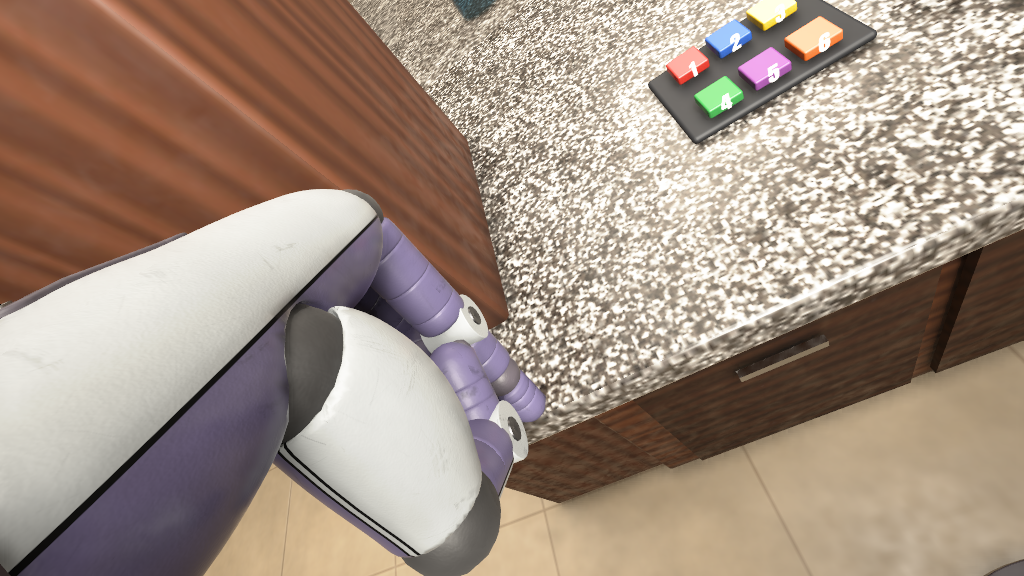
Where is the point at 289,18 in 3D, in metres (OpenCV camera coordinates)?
(-0.237, -0.287, 0.490)

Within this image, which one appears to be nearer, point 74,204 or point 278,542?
point 74,204

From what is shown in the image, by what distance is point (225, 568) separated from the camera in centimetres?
203.5

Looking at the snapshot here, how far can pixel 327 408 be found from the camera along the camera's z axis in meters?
0.075

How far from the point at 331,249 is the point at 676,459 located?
127.7 cm

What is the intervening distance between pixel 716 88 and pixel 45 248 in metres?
0.724

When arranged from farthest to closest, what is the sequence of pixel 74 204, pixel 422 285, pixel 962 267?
pixel 962 267 → pixel 74 204 → pixel 422 285

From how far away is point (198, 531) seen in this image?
54 mm

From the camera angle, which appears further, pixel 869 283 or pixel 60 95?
pixel 869 283

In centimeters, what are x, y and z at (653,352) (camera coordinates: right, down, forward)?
(15.0, 6.9, 49.0)

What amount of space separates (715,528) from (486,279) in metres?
0.971

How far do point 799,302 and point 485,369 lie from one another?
39.8cm

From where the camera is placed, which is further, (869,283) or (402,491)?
(869,283)

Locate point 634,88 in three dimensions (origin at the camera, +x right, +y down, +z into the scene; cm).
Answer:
(18.8, -30.7, 70.8)

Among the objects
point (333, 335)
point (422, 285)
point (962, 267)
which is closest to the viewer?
point (333, 335)

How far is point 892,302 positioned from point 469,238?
650 mm

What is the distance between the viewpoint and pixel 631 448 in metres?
1.122

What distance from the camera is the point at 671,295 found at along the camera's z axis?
1.672 feet

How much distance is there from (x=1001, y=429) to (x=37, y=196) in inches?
61.69

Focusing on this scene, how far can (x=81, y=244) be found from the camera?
41.1 centimetres

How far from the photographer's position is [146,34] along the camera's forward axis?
0.305 meters

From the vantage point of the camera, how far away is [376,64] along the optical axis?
0.658m

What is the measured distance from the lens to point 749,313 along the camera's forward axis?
1.494 ft
